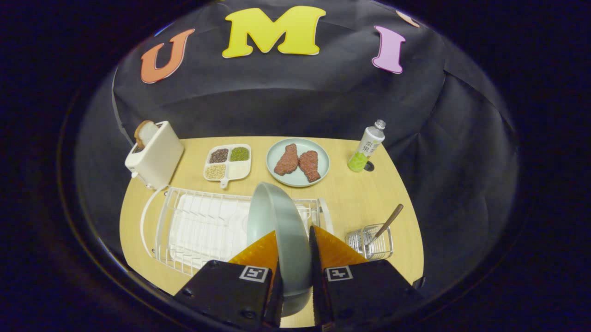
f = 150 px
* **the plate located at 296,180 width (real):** 20.7 cm
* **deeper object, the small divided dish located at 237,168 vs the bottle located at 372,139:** the small divided dish
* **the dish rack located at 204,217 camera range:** 31.5 cm
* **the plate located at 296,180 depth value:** 44.3 cm
